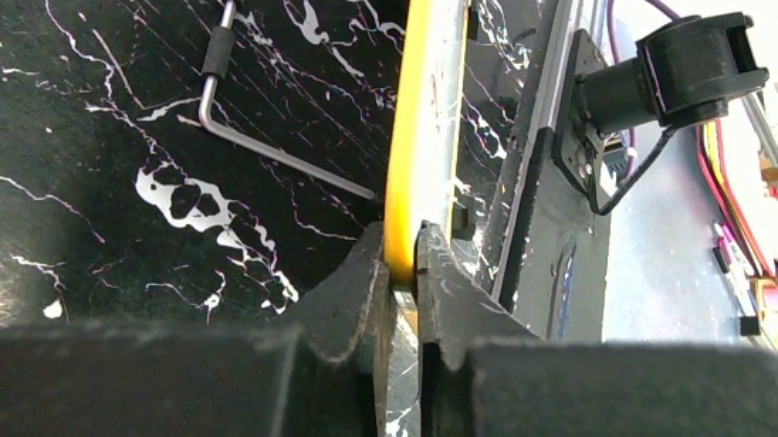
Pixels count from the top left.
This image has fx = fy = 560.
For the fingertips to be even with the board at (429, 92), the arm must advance 1.2 cm.
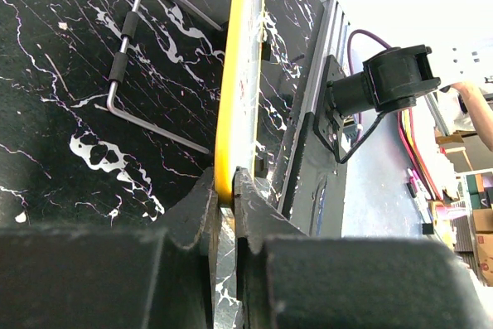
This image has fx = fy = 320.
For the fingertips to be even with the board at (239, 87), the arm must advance 1.3 cm.
